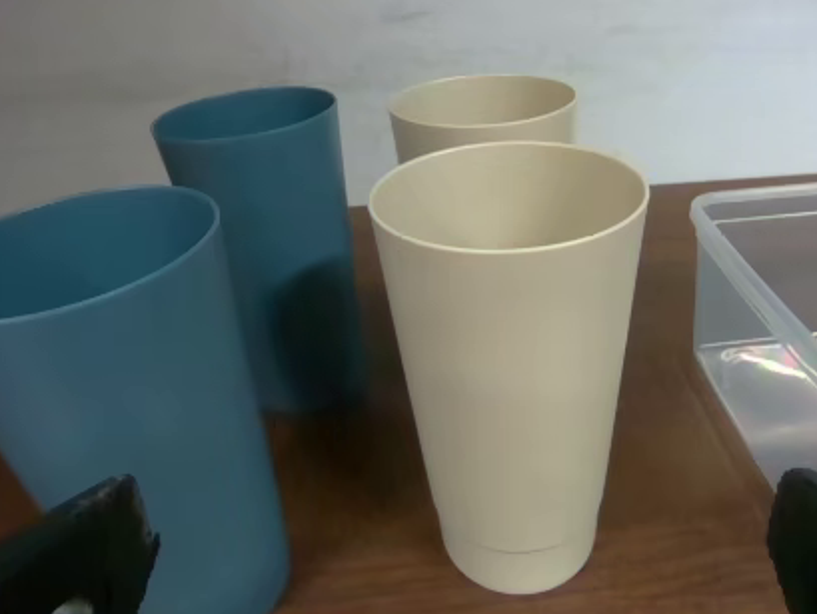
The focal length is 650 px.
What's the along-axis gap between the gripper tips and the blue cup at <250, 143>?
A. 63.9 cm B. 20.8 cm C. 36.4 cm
B. 20.8 cm
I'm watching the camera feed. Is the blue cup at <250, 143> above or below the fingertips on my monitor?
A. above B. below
A. above
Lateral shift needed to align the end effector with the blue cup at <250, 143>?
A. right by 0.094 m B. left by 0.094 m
B. left by 0.094 m
